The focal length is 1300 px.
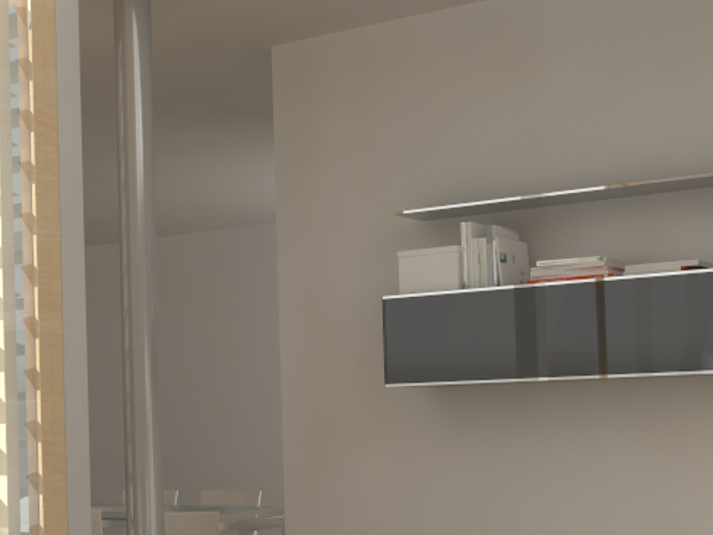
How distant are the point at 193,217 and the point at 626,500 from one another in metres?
5.69

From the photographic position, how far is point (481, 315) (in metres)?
4.22

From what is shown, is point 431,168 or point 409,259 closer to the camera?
point 409,259

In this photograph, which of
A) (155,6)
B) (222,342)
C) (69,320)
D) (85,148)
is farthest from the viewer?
(222,342)

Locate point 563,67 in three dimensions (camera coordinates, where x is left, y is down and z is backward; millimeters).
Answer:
(-702, -673, -4461)

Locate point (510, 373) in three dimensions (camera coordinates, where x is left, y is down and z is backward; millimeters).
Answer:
(-495, 340, -4141)

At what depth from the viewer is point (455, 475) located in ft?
14.9

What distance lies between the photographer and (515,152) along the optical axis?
4.53m

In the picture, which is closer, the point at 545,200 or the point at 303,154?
the point at 545,200

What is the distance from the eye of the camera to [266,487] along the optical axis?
9.65 m

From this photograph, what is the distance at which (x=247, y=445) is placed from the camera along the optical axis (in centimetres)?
977

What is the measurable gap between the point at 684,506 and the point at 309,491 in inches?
57.6

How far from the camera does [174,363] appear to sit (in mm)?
10216

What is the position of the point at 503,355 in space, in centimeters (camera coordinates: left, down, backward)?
(-47, 29, -416)

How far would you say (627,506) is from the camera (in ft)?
13.8

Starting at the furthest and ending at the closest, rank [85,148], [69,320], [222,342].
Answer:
[222,342] > [85,148] > [69,320]

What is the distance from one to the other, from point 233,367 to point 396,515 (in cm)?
535

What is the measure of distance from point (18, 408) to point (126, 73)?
1.19 metres

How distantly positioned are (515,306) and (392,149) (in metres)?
0.93

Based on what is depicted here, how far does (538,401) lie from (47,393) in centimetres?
164

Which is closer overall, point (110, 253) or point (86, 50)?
point (86, 50)

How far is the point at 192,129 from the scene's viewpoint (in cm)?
655

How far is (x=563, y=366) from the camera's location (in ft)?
13.3
